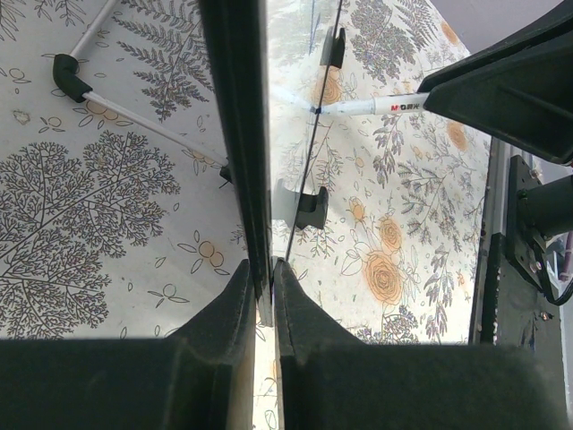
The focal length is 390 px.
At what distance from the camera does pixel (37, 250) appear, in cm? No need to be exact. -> It's 16 cm away.
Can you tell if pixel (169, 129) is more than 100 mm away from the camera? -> Yep
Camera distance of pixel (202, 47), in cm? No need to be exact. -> Pixel (202, 47) sits about 26 cm away.
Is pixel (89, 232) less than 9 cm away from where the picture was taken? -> Nope
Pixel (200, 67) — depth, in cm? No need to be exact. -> Depth: 26 cm.
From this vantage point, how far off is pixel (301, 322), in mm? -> The depth is 86 mm.
